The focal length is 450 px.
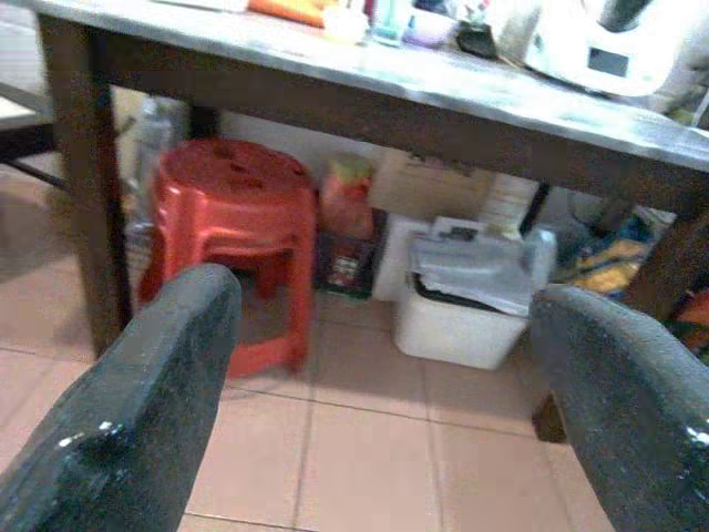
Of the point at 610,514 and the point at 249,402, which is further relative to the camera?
the point at 249,402

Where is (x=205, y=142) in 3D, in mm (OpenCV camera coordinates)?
(-331, -256, 949)

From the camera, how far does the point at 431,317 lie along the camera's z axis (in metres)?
1.124

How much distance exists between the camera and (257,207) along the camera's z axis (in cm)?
81.0

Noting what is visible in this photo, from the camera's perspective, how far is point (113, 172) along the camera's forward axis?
0.763m

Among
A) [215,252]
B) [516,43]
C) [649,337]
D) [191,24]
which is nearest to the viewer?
[649,337]

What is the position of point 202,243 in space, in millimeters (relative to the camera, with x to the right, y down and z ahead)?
(-284, -36, 797)

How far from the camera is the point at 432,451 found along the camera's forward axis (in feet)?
3.272

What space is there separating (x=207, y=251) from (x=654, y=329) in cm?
80.3

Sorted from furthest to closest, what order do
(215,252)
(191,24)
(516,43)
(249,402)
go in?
(516,43), (249,402), (215,252), (191,24)

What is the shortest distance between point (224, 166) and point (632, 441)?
904mm

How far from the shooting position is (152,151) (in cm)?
115.6

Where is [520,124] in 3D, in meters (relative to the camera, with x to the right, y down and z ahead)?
(0.215, -0.189, 0.613)

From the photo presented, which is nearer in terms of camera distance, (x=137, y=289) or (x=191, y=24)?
(x=191, y=24)

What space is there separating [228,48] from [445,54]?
567 mm

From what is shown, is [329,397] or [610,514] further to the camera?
[329,397]

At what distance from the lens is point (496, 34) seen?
3.767 feet

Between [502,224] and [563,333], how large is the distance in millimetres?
1280

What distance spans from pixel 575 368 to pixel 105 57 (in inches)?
28.83

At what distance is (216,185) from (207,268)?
784mm

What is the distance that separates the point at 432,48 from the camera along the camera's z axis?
1.036 m

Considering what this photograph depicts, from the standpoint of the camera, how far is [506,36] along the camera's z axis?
1.158 meters

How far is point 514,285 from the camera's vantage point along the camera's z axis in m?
1.141
